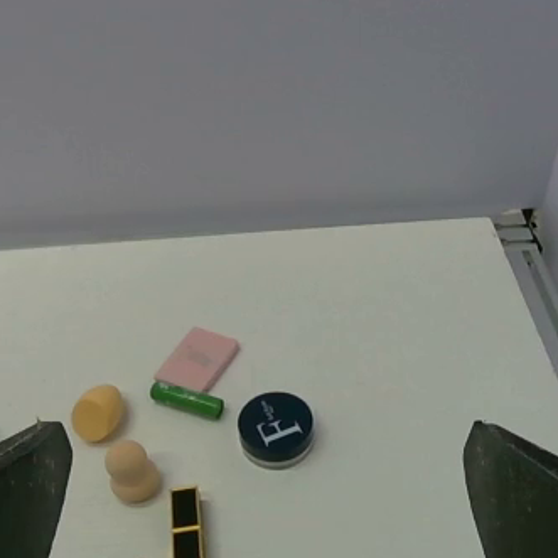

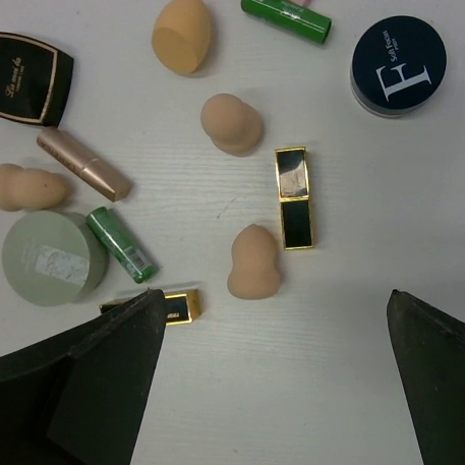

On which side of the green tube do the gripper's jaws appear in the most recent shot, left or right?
right

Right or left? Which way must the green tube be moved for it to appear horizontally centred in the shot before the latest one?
right

